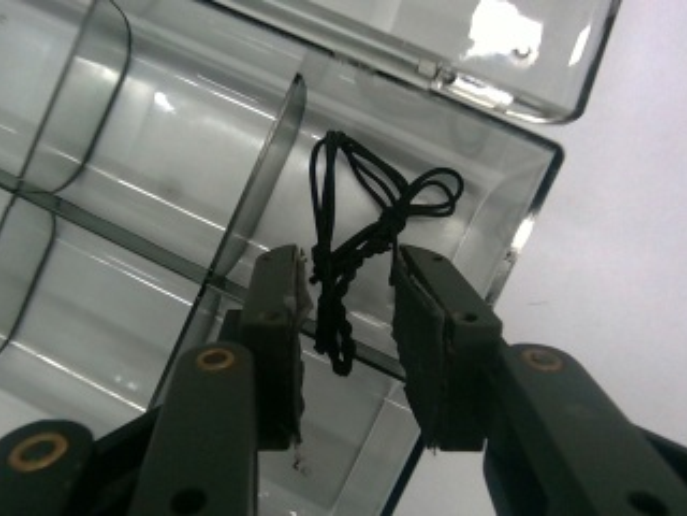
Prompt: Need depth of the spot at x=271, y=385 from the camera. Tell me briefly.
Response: It's 75 mm away.

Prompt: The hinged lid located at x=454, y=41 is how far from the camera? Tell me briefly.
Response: The hinged lid located at x=454, y=41 sits about 140 mm away.

